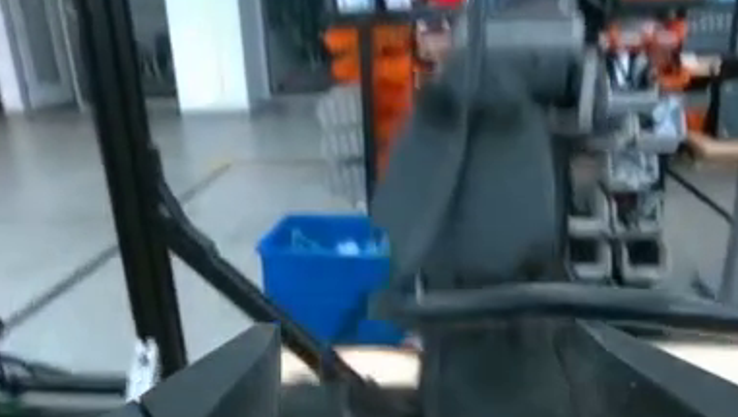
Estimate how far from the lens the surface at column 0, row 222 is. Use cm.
around 395 cm
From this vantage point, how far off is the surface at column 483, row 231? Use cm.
around 21 cm
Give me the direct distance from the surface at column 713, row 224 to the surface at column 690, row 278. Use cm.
around 80 cm
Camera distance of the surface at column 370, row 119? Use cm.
around 263 cm
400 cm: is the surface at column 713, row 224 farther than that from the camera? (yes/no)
no
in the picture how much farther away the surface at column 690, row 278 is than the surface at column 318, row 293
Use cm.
around 50 cm
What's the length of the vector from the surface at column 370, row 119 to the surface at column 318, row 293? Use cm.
around 77 cm
